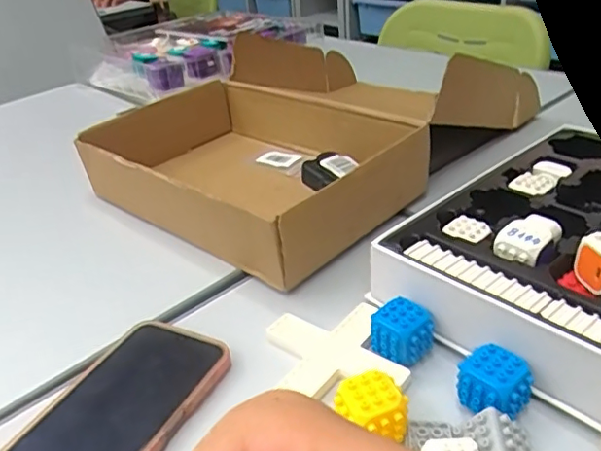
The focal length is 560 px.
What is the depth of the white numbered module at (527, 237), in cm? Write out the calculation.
Opposite edges: (493, 240), (559, 240)
True size: about 4.6 cm
Apparent size = 559 - 493 = 66 px
Distance from the camera = focal length * true size / apparent size = 560 * 4.6 / 66 = 39.0 cm
